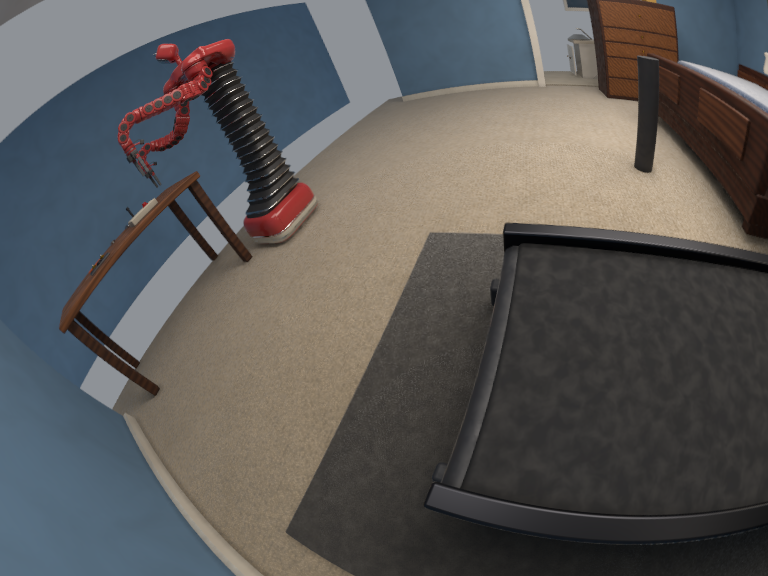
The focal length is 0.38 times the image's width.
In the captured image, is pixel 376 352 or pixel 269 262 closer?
pixel 376 352

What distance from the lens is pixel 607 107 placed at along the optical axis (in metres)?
2.061

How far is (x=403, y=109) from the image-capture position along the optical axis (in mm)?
3658

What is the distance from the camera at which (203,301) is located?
1915 mm

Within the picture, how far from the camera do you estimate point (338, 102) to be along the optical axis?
17.844 feet

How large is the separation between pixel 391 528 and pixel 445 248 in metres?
1.186

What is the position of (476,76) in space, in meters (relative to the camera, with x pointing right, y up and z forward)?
(1.331, 3.044, 3.314)

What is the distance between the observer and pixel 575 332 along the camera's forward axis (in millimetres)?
604

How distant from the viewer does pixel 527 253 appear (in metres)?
0.820

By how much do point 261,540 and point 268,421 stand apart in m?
0.503

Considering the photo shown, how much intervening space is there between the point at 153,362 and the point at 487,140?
3.153 meters

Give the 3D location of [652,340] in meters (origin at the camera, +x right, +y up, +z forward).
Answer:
(0.655, -0.128, 0.495)

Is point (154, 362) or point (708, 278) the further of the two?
point (154, 362)

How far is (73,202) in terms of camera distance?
1.809m

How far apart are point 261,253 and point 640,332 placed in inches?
86.52

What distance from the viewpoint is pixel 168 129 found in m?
2.680

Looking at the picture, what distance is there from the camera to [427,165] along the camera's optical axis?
6.889 ft

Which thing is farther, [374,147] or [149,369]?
[374,147]

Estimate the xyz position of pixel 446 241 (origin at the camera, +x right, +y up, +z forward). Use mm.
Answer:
(309, 230, 1416)

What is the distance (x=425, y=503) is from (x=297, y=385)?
830 mm

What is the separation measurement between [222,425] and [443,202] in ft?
5.557

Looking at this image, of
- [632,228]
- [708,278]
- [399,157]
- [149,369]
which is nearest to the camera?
[708,278]

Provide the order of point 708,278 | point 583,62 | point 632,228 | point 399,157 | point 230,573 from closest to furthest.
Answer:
point 708,278
point 230,573
point 632,228
point 399,157
point 583,62
